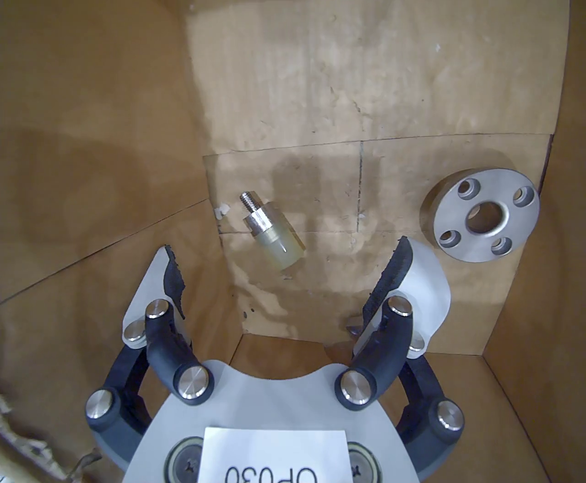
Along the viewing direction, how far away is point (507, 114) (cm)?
Around 33.4 centimetres.
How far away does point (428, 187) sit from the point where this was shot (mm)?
It's roughly 414 millimetres from the lens.
